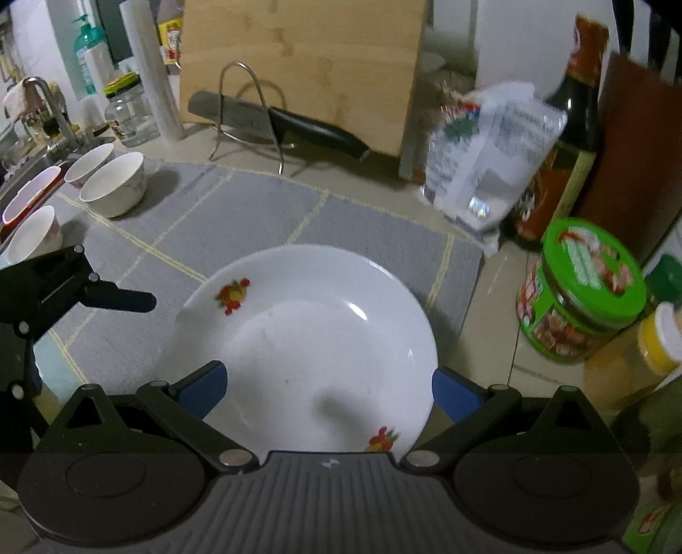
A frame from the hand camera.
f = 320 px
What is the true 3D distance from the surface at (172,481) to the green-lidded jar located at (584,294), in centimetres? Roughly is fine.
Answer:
23 centimetres.
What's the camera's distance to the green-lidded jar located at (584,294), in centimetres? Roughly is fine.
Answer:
16 centimetres.
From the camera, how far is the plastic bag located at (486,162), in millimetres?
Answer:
240 millimetres.
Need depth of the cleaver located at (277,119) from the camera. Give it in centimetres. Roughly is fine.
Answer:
32 centimetres.
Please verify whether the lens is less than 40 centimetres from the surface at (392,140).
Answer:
Yes.
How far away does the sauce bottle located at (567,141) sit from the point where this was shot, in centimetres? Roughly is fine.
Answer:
18 centimetres.
